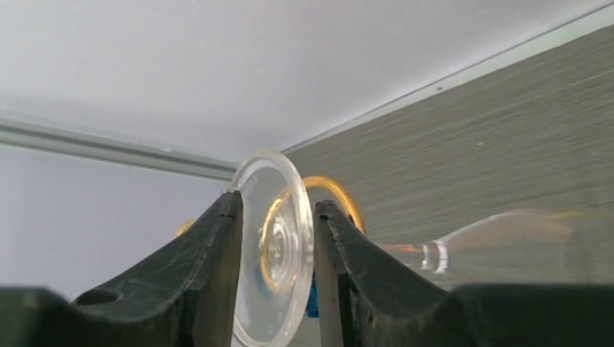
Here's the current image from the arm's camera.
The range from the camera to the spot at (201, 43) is 49 cm.
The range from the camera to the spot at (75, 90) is 59 cm.
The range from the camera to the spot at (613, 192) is 41 cm.
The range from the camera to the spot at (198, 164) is 86 cm.
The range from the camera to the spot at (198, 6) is 44 cm.
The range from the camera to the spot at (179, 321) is 7 cm.
